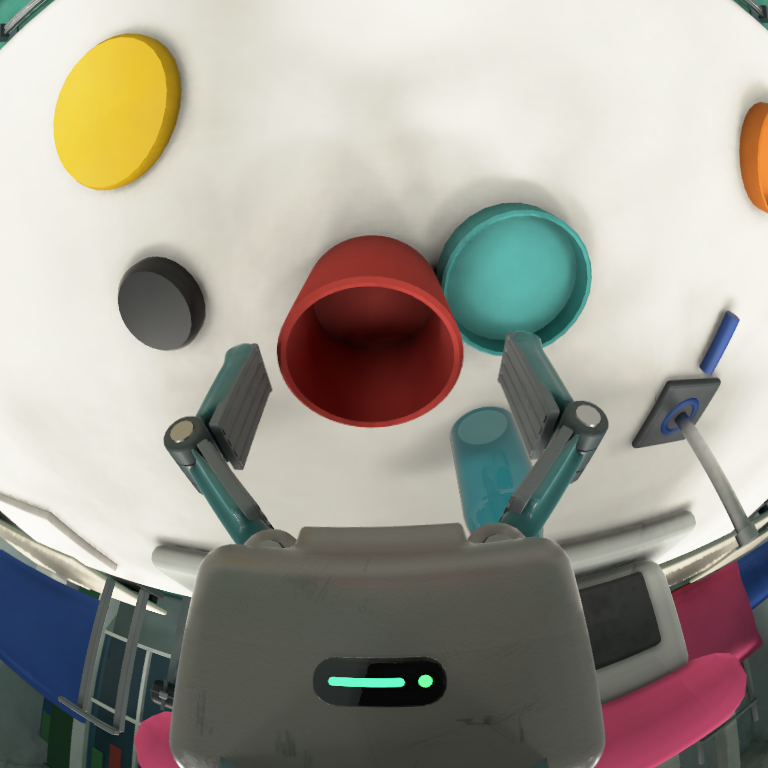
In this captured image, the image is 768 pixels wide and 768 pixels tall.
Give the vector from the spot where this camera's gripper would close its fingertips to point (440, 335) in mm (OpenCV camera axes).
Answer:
(29, -15, 35)

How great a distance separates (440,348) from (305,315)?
0.235ft

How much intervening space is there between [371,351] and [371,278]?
0.093 metres

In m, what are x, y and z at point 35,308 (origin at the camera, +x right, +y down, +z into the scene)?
(-0.295, -0.064, 0.180)

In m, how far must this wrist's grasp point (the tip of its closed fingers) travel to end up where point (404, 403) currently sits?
0.043

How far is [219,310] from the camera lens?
19.8cm

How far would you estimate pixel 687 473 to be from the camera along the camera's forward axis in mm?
358

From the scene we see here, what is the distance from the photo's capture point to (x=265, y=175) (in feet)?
0.482

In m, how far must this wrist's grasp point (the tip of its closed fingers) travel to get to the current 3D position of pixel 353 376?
0.059

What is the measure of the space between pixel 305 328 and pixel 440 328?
7.0cm

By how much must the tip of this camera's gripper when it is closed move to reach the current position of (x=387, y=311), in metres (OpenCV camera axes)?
(0.003, -0.032, 0.059)

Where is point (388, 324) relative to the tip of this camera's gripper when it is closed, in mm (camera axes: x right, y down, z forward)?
(3, -25, 65)

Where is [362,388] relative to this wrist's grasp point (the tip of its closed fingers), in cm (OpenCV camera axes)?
(-1.1, 1.2, 5.1)

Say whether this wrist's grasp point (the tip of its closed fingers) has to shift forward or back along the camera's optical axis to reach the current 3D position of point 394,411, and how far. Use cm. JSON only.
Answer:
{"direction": "forward", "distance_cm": 3.6}

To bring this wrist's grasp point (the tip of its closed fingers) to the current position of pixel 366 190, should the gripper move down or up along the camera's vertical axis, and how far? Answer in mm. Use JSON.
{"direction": "up", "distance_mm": 88}

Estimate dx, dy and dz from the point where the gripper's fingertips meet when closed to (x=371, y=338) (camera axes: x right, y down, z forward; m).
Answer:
(-0.007, -0.018, 0.071)

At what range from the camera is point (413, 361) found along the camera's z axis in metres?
0.191

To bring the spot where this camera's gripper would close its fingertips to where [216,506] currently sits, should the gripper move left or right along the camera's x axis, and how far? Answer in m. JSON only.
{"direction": "left", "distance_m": 0.045}

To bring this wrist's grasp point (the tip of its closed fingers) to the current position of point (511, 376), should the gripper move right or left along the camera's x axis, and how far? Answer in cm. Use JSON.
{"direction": "right", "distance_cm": 4.9}

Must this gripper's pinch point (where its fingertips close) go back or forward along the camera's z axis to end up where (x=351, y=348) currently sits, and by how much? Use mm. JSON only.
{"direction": "forward", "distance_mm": 73}
